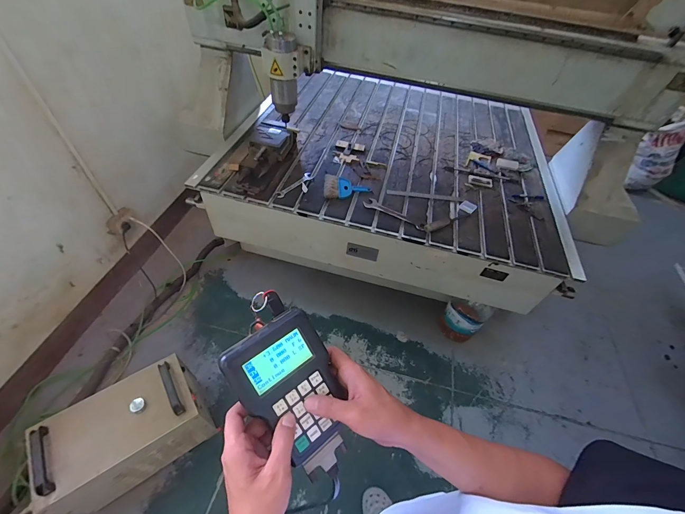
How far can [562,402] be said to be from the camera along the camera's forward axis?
152.6cm

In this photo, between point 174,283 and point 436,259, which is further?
point 174,283

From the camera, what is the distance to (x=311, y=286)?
1.827 meters

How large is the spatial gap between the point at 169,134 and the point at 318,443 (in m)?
1.912

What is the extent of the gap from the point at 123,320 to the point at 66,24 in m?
1.336

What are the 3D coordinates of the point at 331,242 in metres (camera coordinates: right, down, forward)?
(-0.045, -0.058, 1.226)

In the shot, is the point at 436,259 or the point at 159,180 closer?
the point at 436,259

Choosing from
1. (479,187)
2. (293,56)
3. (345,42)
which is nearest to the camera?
(293,56)

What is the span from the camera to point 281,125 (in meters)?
1.275

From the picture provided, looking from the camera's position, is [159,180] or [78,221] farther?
[159,180]

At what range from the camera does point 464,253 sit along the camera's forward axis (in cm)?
109.0

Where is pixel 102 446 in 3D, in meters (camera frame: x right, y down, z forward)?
(-0.776, 0.614, 0.997)

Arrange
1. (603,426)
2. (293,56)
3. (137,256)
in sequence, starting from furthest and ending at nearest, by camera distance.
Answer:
(137,256) > (603,426) > (293,56)

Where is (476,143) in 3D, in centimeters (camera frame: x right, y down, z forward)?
(67.8, -57.4, 155.7)

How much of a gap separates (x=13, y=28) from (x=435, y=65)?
4.652 feet

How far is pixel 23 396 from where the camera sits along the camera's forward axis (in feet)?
4.322

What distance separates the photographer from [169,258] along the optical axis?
1.728 metres

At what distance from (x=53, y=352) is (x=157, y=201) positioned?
0.911 metres

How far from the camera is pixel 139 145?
1589 millimetres

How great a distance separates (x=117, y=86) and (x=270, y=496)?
1717 mm

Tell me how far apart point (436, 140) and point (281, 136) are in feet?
2.631

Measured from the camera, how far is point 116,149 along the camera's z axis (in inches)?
57.99

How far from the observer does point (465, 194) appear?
1.298 meters
